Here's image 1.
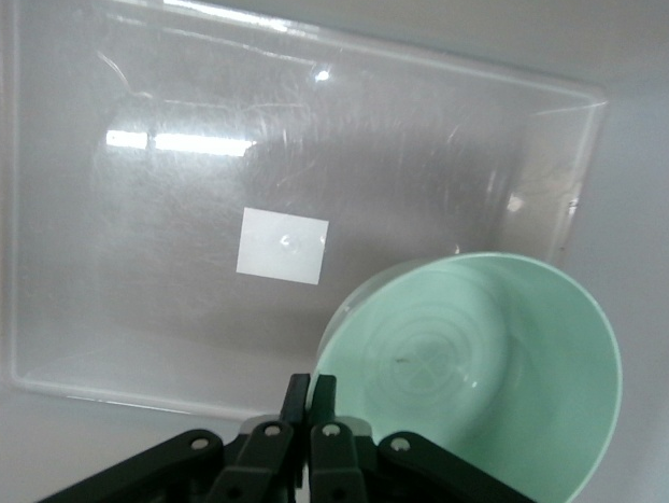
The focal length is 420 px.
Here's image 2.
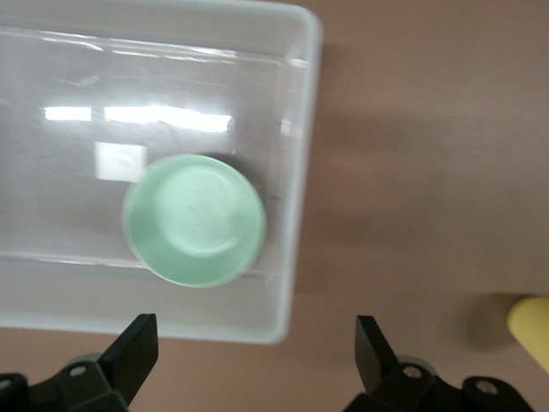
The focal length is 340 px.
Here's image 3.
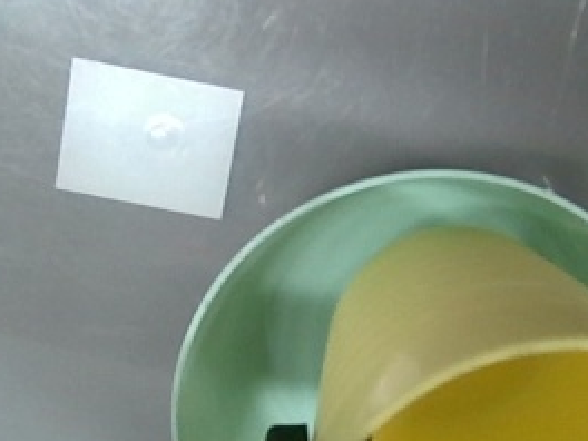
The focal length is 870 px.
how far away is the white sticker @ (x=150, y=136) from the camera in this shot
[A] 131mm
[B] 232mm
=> [B]
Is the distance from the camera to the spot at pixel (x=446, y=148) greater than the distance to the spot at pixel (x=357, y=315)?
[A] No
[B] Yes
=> [B]
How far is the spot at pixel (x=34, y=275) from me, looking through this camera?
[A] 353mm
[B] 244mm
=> [B]
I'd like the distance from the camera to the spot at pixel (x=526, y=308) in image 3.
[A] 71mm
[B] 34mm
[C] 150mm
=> [C]
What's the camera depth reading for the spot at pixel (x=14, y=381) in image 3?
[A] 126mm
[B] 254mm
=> [B]
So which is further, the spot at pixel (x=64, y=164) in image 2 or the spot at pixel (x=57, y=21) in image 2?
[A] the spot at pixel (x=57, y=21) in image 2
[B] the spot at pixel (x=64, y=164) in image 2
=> [B]
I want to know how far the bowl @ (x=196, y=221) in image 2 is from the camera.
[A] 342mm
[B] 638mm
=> [A]
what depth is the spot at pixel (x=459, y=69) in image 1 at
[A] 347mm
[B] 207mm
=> [B]
